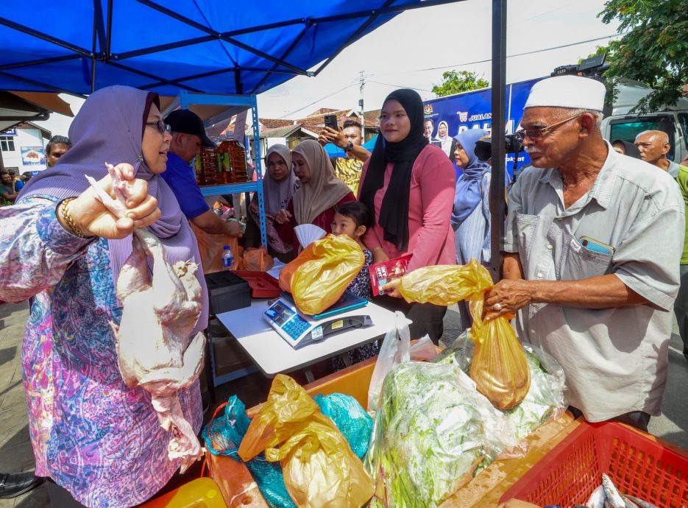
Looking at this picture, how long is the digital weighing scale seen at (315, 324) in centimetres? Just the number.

36

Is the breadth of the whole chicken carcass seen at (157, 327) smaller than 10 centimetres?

Nope

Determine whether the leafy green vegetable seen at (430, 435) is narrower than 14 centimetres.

Nope

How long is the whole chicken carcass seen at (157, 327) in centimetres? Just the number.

54

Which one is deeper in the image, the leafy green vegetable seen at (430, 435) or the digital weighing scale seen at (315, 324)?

digital weighing scale

